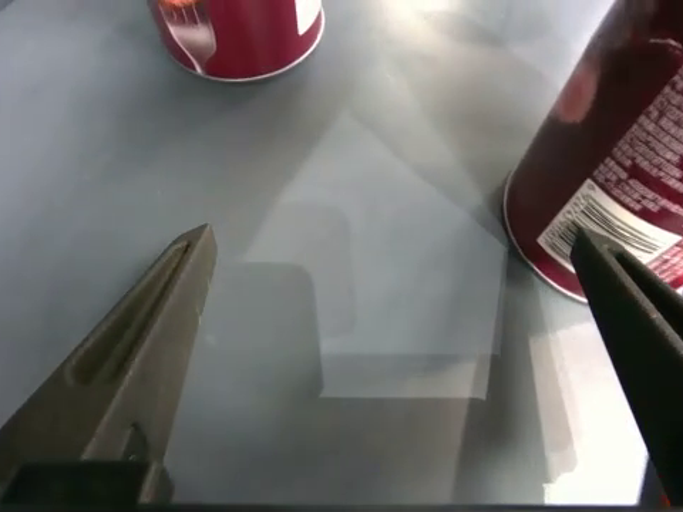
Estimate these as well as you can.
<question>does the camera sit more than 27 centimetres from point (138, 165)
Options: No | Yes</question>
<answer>No</answer>
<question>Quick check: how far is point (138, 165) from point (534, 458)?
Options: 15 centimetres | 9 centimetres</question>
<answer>15 centimetres</answer>
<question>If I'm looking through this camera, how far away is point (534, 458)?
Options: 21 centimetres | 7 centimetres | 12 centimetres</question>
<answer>12 centimetres</answer>
